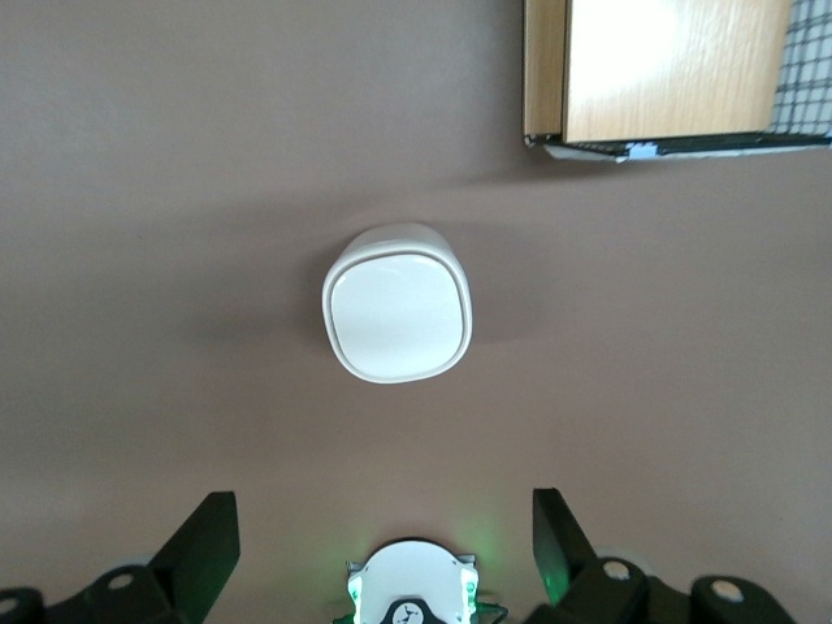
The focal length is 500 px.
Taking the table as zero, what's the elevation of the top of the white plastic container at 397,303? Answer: 0.137m
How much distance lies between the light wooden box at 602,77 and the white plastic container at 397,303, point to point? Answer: 0.241m
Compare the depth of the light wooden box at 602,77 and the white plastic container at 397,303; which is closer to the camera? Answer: the light wooden box
